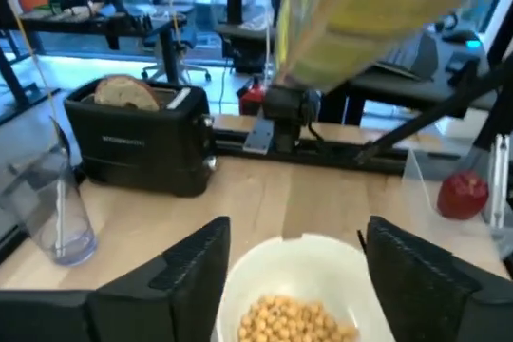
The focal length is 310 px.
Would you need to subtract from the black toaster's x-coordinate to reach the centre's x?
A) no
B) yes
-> A) no
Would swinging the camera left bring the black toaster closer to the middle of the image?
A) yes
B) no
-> A) yes
